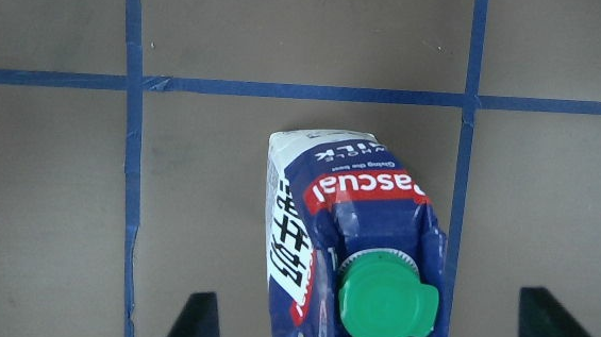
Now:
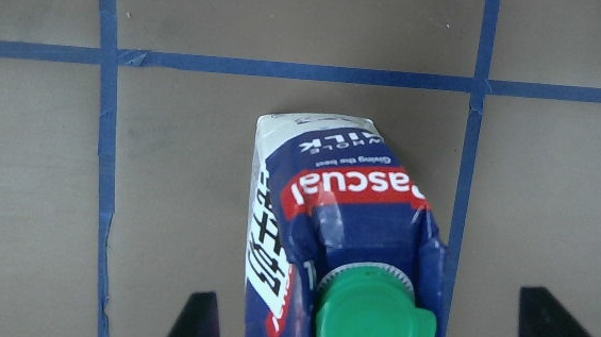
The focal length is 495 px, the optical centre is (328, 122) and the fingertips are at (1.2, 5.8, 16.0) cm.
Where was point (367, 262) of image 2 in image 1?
[379, 248]
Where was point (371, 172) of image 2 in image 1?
[379, 175]
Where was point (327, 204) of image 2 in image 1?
[343, 201]
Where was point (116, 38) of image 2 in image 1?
[141, 66]
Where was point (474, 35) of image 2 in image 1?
[464, 56]
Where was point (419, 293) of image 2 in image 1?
[423, 273]
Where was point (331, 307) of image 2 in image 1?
[351, 285]
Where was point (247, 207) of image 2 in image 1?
[263, 216]
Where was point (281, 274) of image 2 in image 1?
[302, 267]
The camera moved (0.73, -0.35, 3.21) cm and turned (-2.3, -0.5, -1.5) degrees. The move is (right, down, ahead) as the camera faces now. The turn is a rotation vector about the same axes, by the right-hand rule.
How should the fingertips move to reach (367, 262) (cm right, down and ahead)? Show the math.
Match in image 1: (379, 248)
Lens distortion: small
Without the rotation = (379, 248) rotated by (2.3, 0.5, 1.5) degrees = (380, 228)
Shift in y = 228 - 262 = -34 px
Pixels from centre = 228 - 122 = 106 px
Depth = (focal length · move down - pixels from centre · move ahead) / shift = (495 · (-0.35) - 106 · 3.21) / (-34) = (-173.25 - 340.26) / (-34) = -513.51 / (-34) = 15.1 cm
Right of the camera = (x - centre x) · depth / focal length = (367 - 328) · 15.1 / 495 = 1.2 cm
Down from the camera = (y - centre y) · depth / focal length = (262 - 122) · 15.1 / 495 = 4.3 cm
From the fingertips = (right, down, depth) - fingertips = (1.2, 4.3, 15.1) - (1.2, 5.8, 16.0) = (0.0, -1.5, -0.9) cm
Is that point where the fingertips would close? maybe
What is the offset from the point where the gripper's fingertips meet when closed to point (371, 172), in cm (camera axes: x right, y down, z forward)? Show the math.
Match in image 1: (379, 175)
Lens distortion: small
Without the rotation = (379, 175) rotated by (2.3, 0.5, 1.5) degrees = (382, 156)
Shift in y = 156 - 172 = -16 px
Pixels from centre = 156 - 122 = 34 px
Depth = (focal length · move down - pixels from centre · move ahead) / shift = (495 · (-0.35) - 34 · 3.21) / (-16) = (-173.25 - 109.14) / (-16) = -282.39 / (-16) = 17.6 cm
Right of the camera = (x - centre x) · depth / focal length = (371 - 328) · 17.6 / 495 = 1.5 cm
Down from the camera = (y - centre y) · depth / focal length = (172 - 122) · 17.6 / 495 = 1.8 cm
From the fingertips = (right, down, depth) - fingertips = (1.5, 1.8, 17.6) - (1.2, 5.8, 16.0) = (0.3, -4.0, 1.6) cm
Is that point where the fingertips would close? no
